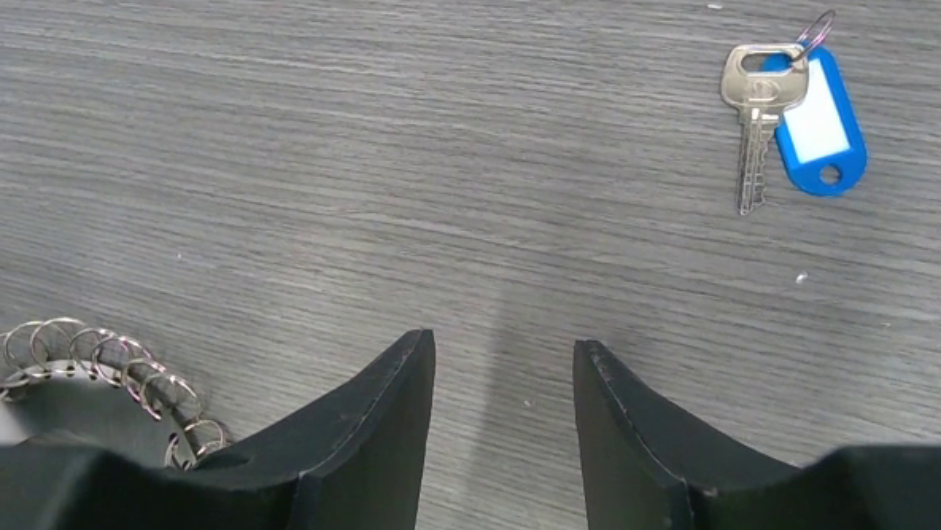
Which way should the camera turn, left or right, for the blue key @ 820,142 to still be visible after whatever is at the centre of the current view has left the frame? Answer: right
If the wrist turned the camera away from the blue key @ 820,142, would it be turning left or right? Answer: left
